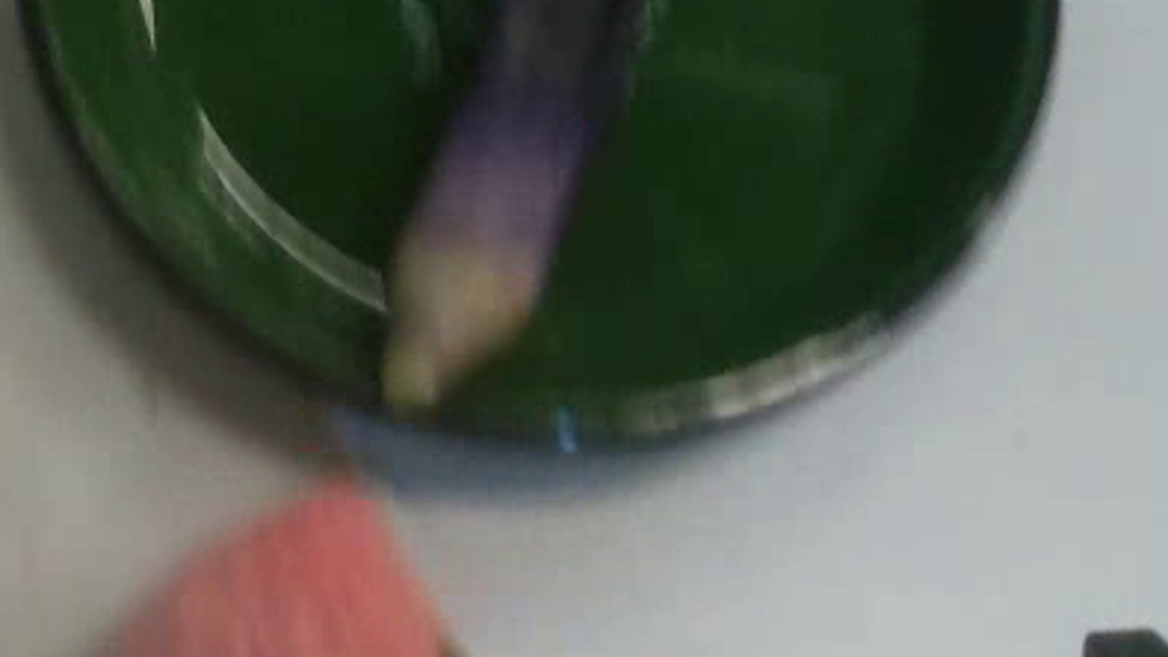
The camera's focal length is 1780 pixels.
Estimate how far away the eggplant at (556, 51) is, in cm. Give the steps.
Real size ~ 3.1 cm
Opposite edges: (489, 30), (627, 73)
Apparent size = sqrt((627 - 489)**2 + (73 - 30)**2) = 145 px
Distance from the camera = focal length * real size / apparent size = 1780 * 3.1 / 145 = 38.1 cm
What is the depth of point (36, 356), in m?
0.374
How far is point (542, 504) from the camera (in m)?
0.374
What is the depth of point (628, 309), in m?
0.379
